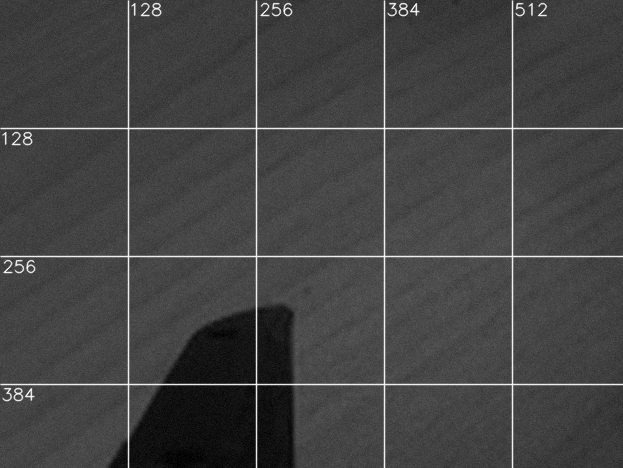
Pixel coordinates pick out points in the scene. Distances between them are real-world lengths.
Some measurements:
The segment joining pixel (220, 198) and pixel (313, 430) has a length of 47 millimetres.
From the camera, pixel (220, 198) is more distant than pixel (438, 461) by 30 millimetres.
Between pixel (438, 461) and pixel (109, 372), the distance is 54 millimetres.
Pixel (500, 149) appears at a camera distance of 172 millimetres.
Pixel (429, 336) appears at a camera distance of 153 millimetres.
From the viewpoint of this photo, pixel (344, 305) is 157 millimetres away.
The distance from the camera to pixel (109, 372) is 154 millimetres.
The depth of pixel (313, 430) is 146 millimetres.
